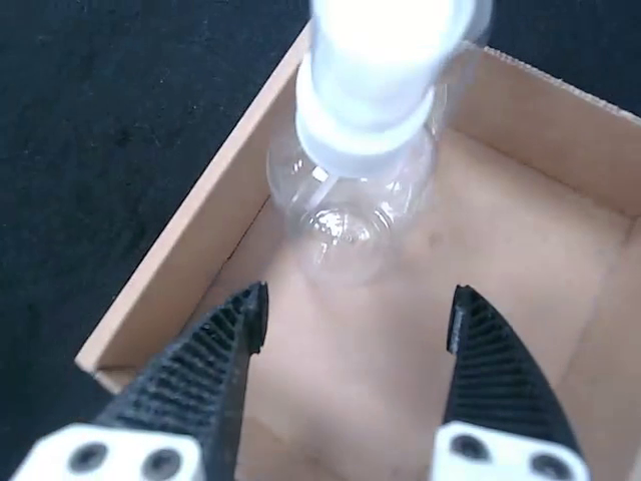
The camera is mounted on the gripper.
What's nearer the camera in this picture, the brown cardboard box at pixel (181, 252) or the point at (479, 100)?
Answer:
Going with the brown cardboard box at pixel (181, 252).
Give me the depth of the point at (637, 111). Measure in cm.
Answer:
19.1 centimeters or so.
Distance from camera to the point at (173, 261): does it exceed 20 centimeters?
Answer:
Nope.
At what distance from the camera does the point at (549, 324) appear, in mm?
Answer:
Estimated at 175 millimeters.
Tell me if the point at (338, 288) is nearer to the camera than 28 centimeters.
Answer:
Yep.
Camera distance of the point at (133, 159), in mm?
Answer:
Roughly 204 millimeters.
